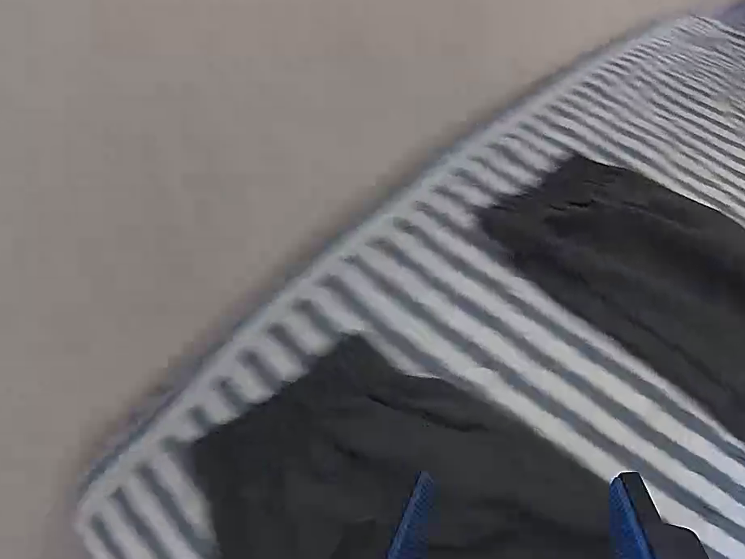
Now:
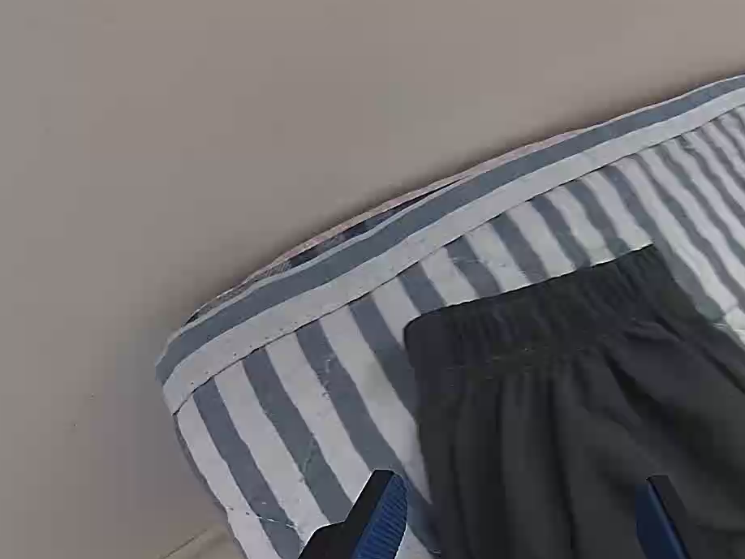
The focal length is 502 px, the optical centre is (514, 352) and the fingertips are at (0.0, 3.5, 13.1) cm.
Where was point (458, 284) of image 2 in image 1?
[222, 411]
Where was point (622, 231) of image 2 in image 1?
[342, 326]
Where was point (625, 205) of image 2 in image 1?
[343, 304]
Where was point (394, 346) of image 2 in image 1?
[190, 466]
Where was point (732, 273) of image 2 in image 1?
[452, 323]
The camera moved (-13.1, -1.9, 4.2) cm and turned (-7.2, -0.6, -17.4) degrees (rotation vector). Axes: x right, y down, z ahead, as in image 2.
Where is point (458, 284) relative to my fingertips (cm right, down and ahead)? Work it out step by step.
Match in image 1: (222, 411)
Lens distortion: too large to triangulate
Depth by eye ≈ 19.8 cm
Right of the camera = (x - centre x) * depth / focal length = (458 - 514) * 19.8 / 502 = -2.2 cm
Down from the camera = (y - centre y) * depth / focal length = (284 - 352) * 19.8 / 502 = -2.7 cm
From the fingertips = (right, down, depth) - fingertips = (-2.2, -2.7, 19.8) - (0.0, 3.5, 13.1) = (-2.2, -6.2, 6.7) cm
If I closed now, would that point be between the fingertips? no
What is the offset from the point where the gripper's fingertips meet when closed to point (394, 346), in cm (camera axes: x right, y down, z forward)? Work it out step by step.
Match in image 1: (190, 466)
Lens distortion: too large to triangulate
Depth by eye ≈ 18.3 cm
Right of the camera = (x - centre x) * depth / focal length = (394 - 514) * 18.3 / 502 = -4.4 cm
Down from the camera = (y - centre y) * depth / focal length = (346 - 352) * 18.3 / 502 = -0.2 cm
From the fingertips = (right, down, depth) - fingertips = (-4.4, -0.2, 18.3) - (0.0, 3.5, 13.1) = (-4.4, -3.7, 5.2) cm
If I closed now, would that point be between the fingertips? no
